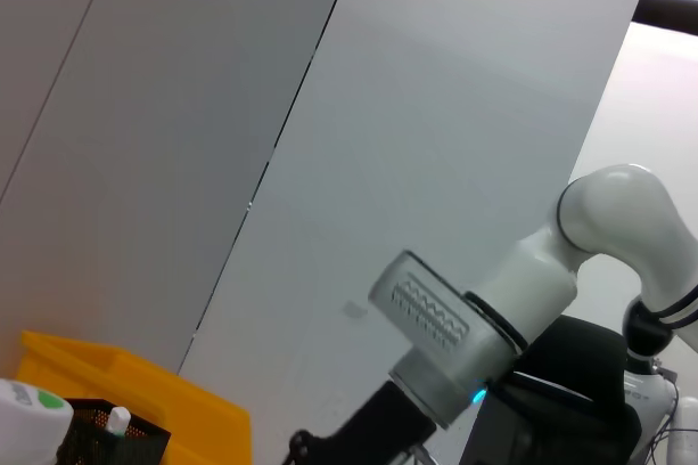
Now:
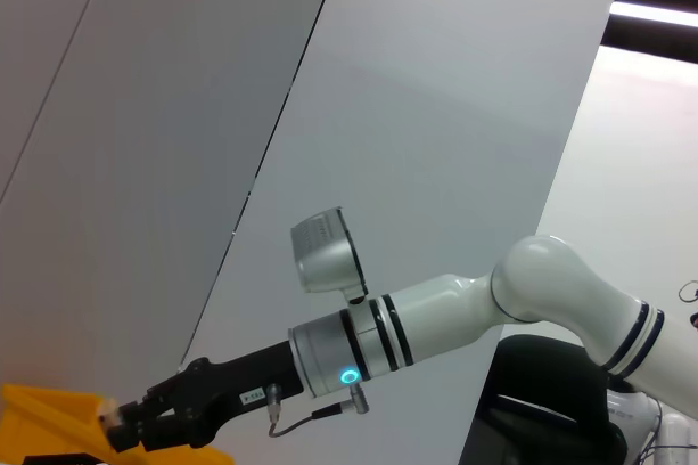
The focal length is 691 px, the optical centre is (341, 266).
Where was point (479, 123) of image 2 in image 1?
[507, 90]
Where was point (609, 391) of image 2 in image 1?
[627, 372]
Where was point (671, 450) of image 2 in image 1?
[686, 434]
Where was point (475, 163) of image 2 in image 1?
[500, 131]
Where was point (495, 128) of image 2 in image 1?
[523, 95]
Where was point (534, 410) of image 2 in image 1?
[549, 388]
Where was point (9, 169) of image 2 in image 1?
[33, 116]
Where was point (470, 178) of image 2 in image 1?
[495, 146]
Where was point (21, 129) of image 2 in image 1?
[45, 76]
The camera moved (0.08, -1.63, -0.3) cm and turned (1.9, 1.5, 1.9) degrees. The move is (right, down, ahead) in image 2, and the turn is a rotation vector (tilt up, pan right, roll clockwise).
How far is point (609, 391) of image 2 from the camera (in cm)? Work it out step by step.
Match in image 1: (627, 372)
Lens distortion: small
With the camera's turn undone = (627, 372) rotated by (-1.9, -1.5, -1.9) degrees = (611, 385)
Shift in y = 385 - 391 = -6 px, too small to triangulate
Depth by eye: about 226.5 cm
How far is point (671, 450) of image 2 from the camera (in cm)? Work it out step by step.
Match in image 1: (686, 434)
Lens distortion: small
With the camera's turn undone = (686, 434) rotated by (-1.9, -1.5, -1.9) degrees = (672, 445)
Shift in y = 445 - 450 = -5 px, too small to triangulate
Depth by eye: about 215.1 cm
